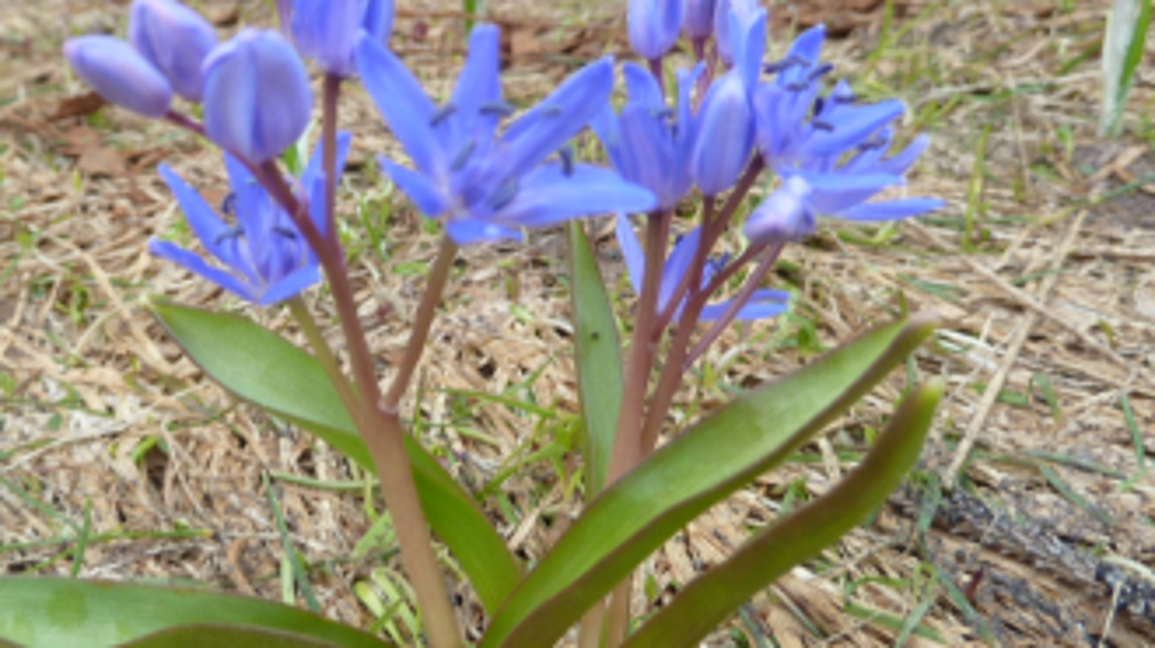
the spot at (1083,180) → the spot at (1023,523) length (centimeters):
9
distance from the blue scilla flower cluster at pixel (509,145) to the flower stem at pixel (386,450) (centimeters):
3
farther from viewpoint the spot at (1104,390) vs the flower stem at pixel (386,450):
spot at (1104,390)
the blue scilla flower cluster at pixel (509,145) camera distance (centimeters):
12
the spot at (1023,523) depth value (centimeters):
19
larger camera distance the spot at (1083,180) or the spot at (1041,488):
spot at (1083,180)
